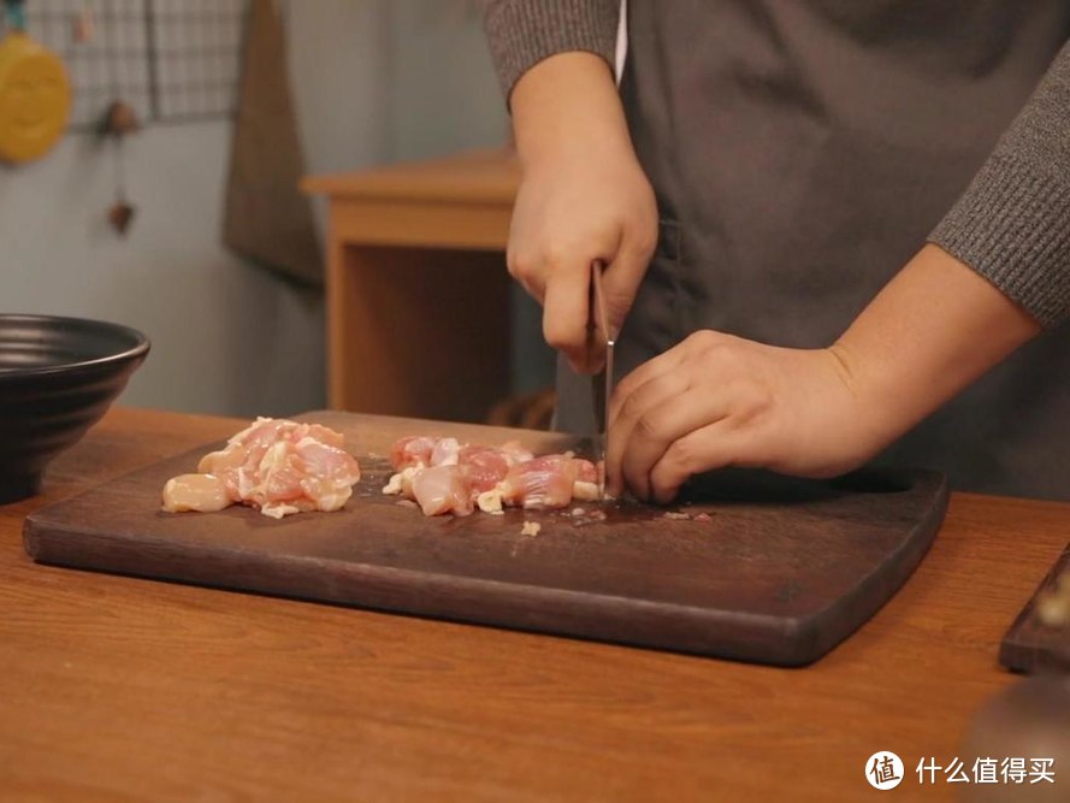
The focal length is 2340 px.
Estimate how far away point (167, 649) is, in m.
1.065
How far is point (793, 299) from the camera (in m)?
1.401
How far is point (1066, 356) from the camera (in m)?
1.350
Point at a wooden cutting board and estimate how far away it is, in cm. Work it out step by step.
Position in the image: (550, 574)
Edges: (24, 529), (908, 568)
Apparent size = sqrt((908 - 24)^2 + (568 - 529)^2) = 885 px
Physical size: about 43.0 cm
Depth = focal length * physical size / apparent size = 2340 * 43.0 / 885 = 113.7 cm
